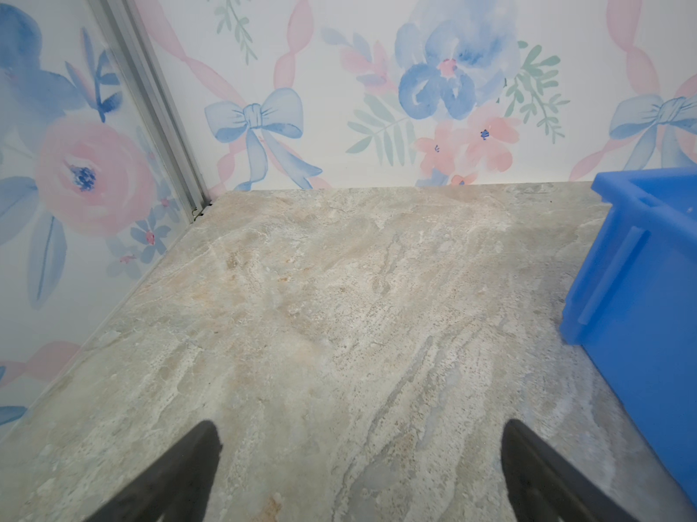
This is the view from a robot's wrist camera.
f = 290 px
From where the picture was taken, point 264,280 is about 12 in away.
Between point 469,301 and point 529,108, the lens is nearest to point 469,301.
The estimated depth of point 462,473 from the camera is 6 in.
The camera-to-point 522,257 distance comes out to 12 in.
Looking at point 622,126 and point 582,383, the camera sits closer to point 582,383.
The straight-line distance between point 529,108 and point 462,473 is 17 in.
